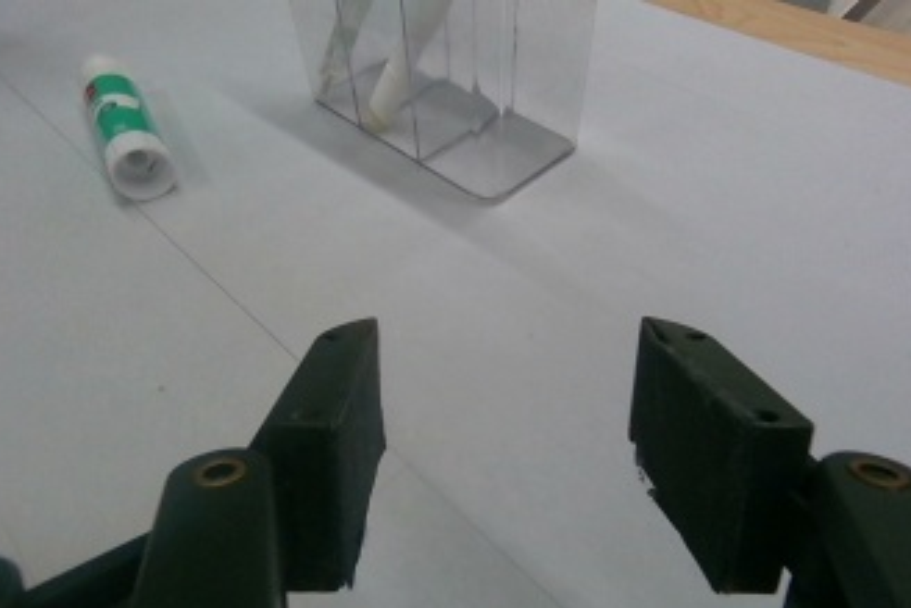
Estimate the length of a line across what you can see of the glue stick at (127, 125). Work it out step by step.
Real size ≈ 2.4 cm
Edge pixels: (95, 136), (151, 118)
Apparent size = √((151 − 95)² + (136 − 118)²) = 59 px
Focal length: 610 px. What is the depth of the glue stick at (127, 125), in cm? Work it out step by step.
Depth = focal length × real size / apparent size = 610 × 2.4 / 59 = 24.8 cm
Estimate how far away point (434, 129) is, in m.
0.24
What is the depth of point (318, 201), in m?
0.25
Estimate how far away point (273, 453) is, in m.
0.07
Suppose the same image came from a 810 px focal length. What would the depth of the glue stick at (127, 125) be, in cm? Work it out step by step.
Depth = focal length × real size / apparent size = 810 × 2.4 / 59 = 32.9 cm
